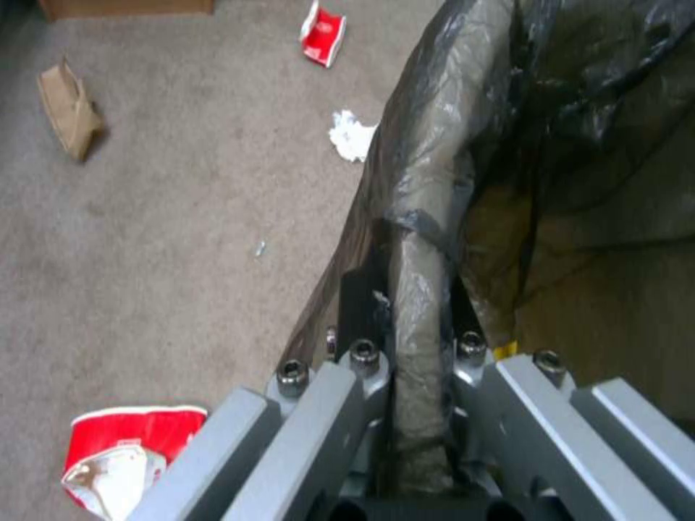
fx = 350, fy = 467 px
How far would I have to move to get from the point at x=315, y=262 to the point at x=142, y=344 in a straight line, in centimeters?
27 cm
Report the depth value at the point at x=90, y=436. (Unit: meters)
0.42 m
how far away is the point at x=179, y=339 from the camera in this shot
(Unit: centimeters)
51 cm
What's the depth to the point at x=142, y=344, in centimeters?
50 cm
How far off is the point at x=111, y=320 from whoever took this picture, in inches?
21 in
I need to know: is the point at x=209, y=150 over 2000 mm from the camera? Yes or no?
no
